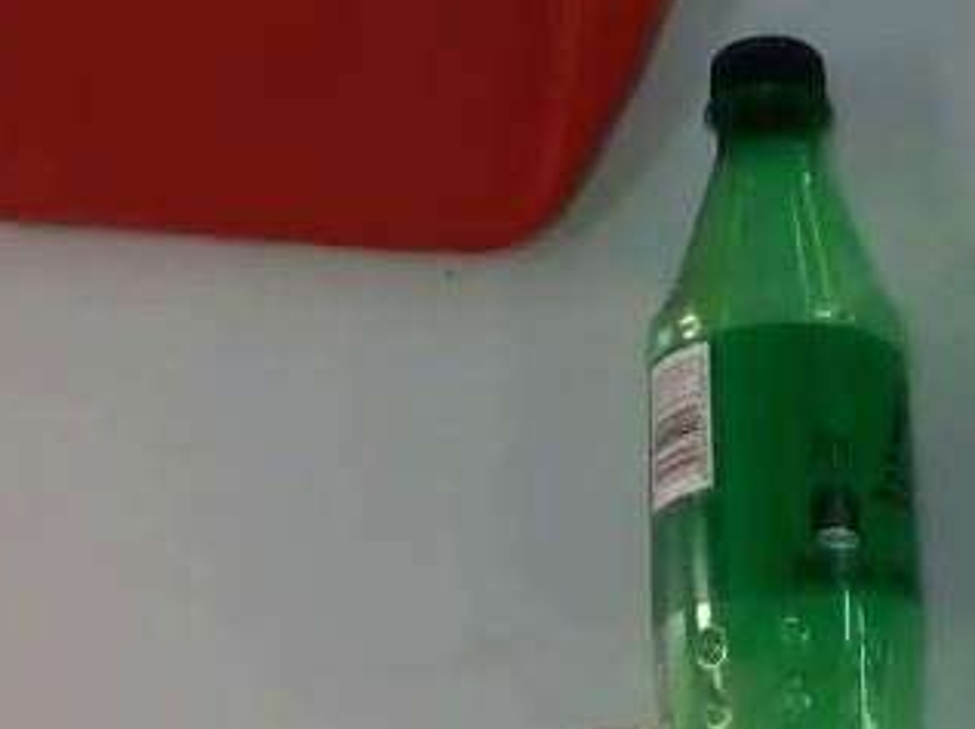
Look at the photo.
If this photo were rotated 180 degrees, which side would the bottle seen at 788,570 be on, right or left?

left

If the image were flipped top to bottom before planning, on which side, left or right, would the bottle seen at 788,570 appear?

right

